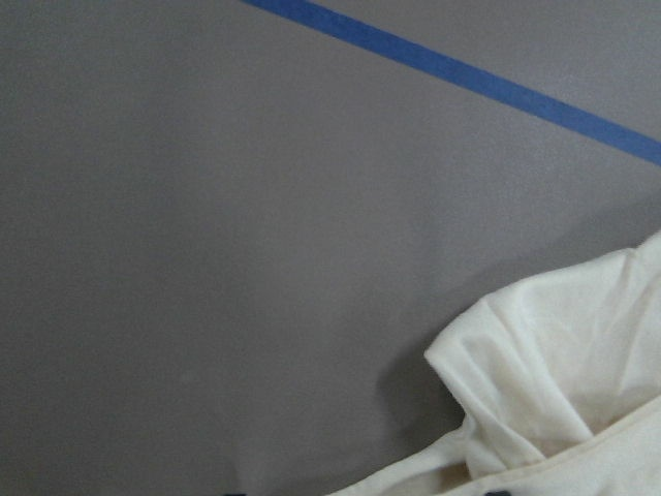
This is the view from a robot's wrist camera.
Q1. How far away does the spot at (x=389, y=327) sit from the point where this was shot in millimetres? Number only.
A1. 165

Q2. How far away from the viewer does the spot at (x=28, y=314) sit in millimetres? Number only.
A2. 151

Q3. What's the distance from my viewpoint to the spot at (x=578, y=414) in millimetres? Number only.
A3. 157

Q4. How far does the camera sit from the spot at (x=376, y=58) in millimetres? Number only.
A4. 180

